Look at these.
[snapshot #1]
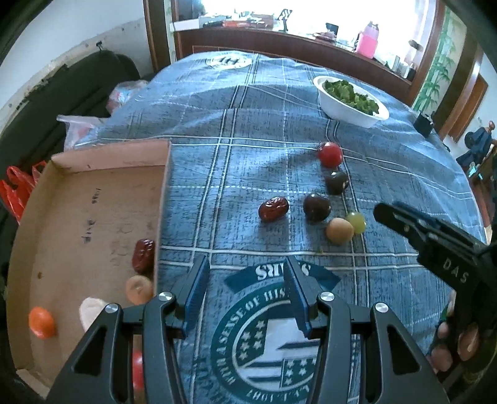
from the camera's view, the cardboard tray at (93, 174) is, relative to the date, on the left.
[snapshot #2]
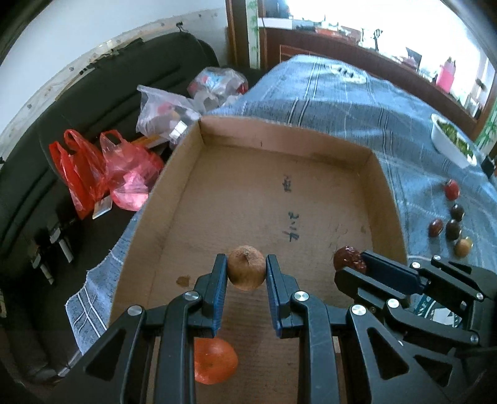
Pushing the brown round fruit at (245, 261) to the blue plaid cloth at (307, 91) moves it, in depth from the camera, farther
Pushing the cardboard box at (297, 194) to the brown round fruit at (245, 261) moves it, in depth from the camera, closer
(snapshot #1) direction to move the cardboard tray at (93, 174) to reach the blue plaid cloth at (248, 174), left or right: right
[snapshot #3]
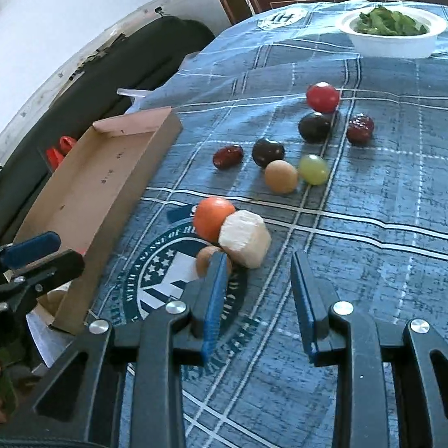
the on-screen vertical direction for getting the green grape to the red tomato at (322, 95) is up
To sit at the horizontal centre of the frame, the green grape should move left.
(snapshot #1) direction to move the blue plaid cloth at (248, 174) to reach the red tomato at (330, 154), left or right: right
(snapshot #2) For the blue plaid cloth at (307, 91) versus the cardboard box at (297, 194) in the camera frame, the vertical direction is up.
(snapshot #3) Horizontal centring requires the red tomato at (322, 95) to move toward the left.
